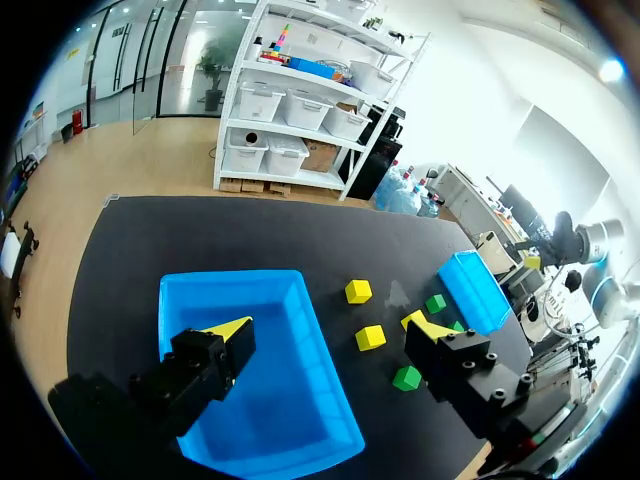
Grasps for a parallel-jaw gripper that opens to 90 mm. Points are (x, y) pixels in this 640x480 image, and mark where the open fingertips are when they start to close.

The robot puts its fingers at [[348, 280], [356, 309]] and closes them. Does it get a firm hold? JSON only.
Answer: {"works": true}

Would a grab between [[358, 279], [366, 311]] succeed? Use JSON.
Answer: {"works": true}

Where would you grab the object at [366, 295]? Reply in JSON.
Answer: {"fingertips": [[334, 293], [375, 296]]}

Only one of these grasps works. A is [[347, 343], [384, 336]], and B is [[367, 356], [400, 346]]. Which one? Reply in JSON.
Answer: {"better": "A", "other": "slips"}

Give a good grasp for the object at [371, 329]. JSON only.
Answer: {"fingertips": [[354, 320], [381, 358]]}

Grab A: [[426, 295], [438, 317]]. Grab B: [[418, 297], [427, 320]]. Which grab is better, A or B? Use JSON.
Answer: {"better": "A", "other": "misses"}

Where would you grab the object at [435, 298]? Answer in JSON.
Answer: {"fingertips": [[426, 296], [439, 316]]}

